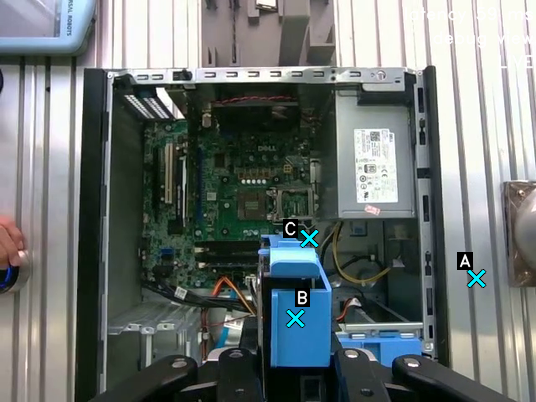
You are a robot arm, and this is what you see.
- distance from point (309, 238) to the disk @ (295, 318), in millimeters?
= 371
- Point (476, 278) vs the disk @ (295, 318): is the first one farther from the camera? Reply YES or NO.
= YES
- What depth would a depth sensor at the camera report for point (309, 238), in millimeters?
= 480
